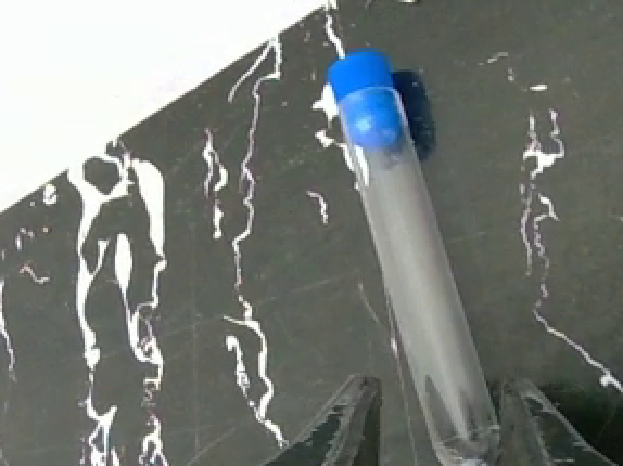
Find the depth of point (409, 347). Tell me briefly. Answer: Estimated at 165 mm.
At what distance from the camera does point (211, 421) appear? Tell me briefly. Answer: Looks like 202 mm.
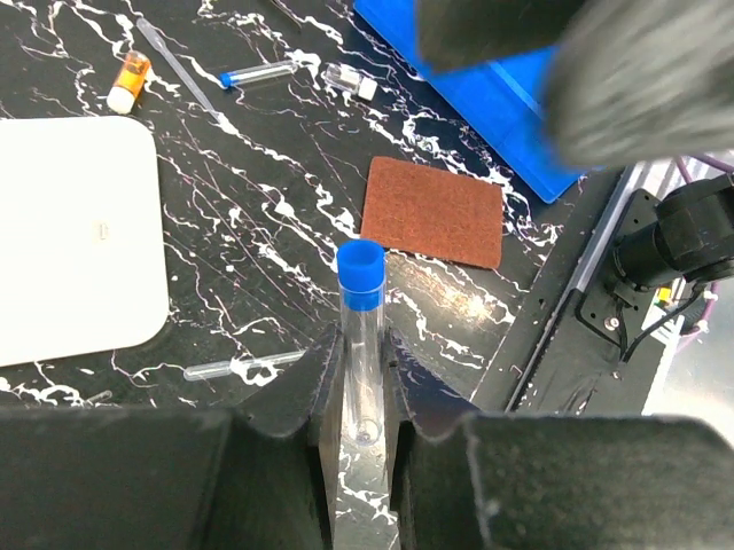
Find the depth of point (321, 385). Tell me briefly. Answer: Estimated at 93 mm.
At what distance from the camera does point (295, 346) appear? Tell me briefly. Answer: Looks like 405 mm.
